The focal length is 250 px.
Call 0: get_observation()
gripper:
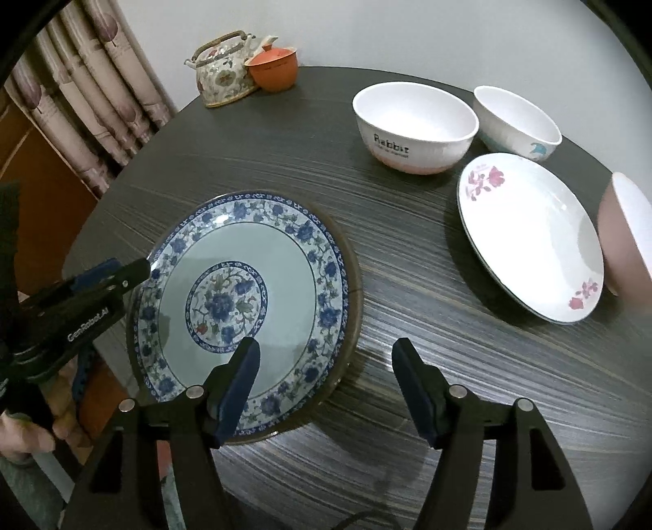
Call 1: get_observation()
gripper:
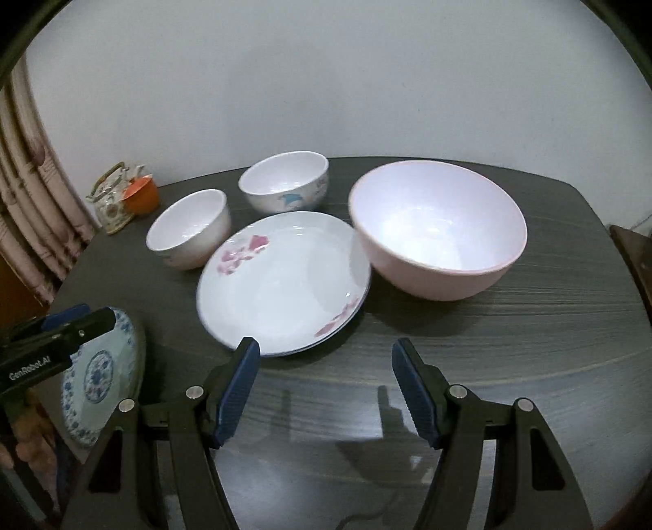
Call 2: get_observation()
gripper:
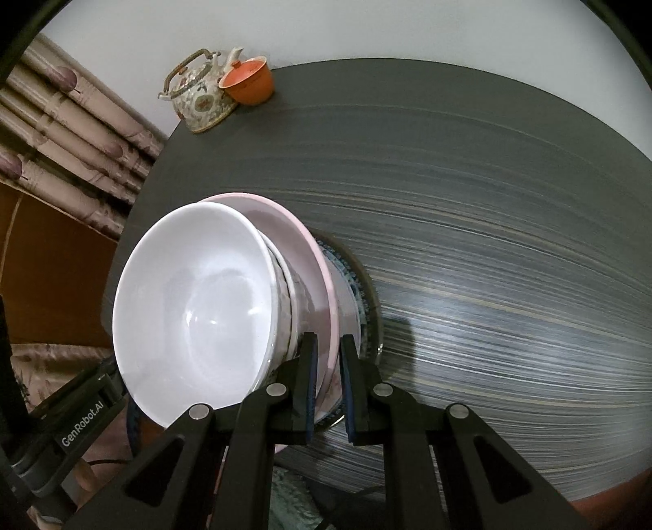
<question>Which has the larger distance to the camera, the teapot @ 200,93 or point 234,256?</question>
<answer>teapot @ 200,93</answer>
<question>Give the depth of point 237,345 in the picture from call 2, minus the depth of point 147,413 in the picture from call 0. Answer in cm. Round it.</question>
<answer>8</answer>
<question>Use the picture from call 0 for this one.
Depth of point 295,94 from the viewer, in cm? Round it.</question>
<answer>32</answer>
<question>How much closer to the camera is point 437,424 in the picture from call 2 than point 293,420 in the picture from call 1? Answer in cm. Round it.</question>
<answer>10</answer>
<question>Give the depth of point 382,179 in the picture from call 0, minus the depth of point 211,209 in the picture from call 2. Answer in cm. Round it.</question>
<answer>11</answer>
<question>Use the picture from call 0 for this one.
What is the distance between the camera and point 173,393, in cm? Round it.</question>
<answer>15</answer>
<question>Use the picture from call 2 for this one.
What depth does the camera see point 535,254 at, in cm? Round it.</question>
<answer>17</answer>
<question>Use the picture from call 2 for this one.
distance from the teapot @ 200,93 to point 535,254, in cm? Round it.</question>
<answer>49</answer>
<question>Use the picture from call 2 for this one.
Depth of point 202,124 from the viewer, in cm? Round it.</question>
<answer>34</answer>
